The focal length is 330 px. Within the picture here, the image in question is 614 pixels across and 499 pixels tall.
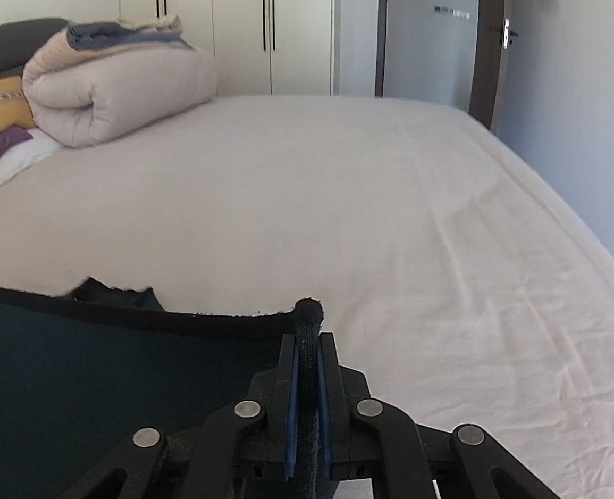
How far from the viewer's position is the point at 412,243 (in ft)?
1.232

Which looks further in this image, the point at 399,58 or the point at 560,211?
the point at 399,58

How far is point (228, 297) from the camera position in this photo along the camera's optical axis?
1.002 ft

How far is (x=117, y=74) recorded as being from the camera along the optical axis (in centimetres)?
81.1

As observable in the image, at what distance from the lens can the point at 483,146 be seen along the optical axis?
2.354 feet

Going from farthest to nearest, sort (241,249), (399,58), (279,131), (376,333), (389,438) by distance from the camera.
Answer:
(399,58)
(279,131)
(241,249)
(376,333)
(389,438)

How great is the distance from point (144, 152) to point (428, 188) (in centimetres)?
61.6

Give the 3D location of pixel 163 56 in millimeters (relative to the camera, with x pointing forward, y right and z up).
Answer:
(977, -527, 717)

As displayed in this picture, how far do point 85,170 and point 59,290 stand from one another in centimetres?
44.2

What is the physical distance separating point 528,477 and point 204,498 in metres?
0.067

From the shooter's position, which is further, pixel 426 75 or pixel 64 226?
pixel 426 75

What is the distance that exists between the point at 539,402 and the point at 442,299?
14.0cm

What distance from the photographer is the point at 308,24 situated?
2.049m

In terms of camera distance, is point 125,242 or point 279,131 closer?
point 125,242

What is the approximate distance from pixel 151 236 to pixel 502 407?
42.5cm

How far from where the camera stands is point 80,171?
23.97 inches

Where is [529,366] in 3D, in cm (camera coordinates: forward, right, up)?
(22.2, 19.2, -9.9)

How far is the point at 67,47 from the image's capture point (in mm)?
756

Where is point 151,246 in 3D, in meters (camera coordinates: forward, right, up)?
(0.374, -0.193, 0.004)

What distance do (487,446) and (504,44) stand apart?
6.563 ft

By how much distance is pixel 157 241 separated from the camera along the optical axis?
15.10 inches

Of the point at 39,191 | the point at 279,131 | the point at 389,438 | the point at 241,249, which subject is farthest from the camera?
the point at 279,131

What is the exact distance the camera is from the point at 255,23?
206.5cm
